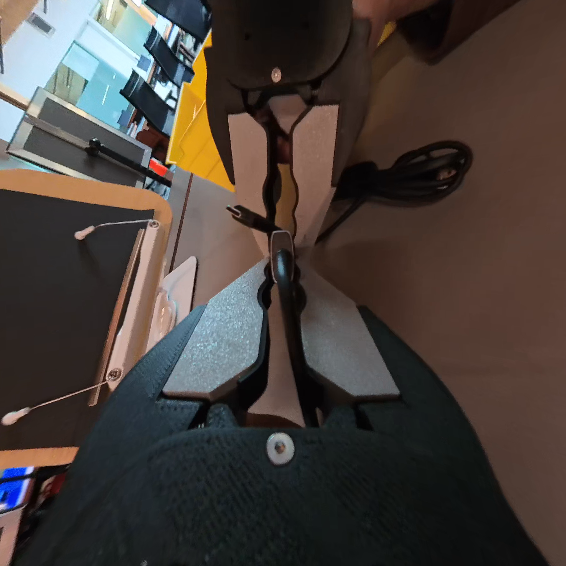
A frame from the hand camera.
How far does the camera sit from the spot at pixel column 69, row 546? roughly 3.8 cm
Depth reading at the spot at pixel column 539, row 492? roughly 9.5 cm
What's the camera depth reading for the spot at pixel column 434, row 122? roughly 17.2 cm
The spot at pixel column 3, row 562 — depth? roughly 45.1 cm
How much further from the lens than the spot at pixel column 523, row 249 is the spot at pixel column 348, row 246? roughly 7.7 cm
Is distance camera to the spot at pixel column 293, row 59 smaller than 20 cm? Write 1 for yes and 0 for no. 1
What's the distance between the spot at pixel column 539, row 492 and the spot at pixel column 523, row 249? roughly 10.5 cm
